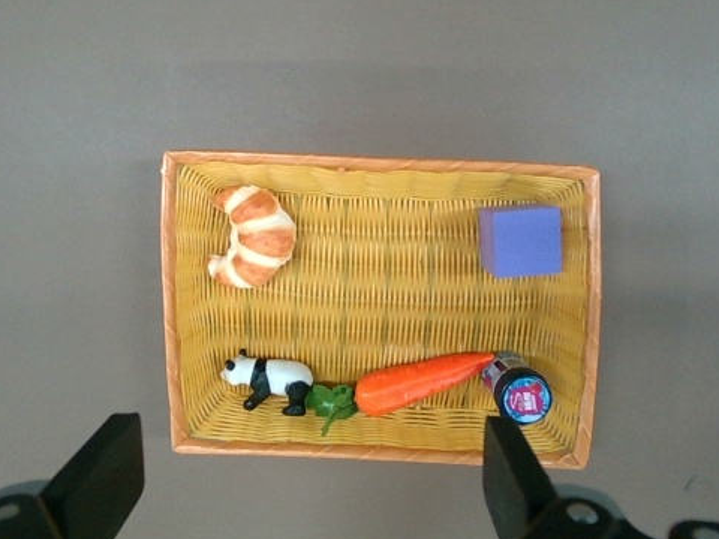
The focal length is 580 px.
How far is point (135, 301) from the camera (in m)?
0.600
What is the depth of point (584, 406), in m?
0.531
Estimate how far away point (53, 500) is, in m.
0.113
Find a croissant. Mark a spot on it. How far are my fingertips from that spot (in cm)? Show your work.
Where the fingertips would meet: pixel (312, 450), depth ≈ 16.4 cm
Croissant: pixel (262, 228), depth ≈ 53.8 cm
Ahead = object depth - fingertip depth = 53.8 - 16.4 = 37.4 cm
Right of the fingertips ≈ -7.0 cm
Down from the fingertips ≈ -6.5 cm
Distance = sqrt(ahead^2 + right^2 + down^2) = sqrt(37.4^2 + (-7.0)^2 + (-6.5)^2) = 38.6 cm
